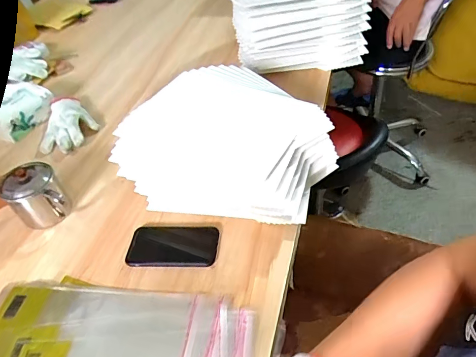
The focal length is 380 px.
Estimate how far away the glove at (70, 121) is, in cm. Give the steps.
Edges: (46, 126), (100, 126)
Real span ≈ 12.0 cm
Apparent span = 100 − 46 = 54 px
Depth = focal length × real span ÷ apparent span = 380 × 12.0 ÷ 54 = 84.4 cm
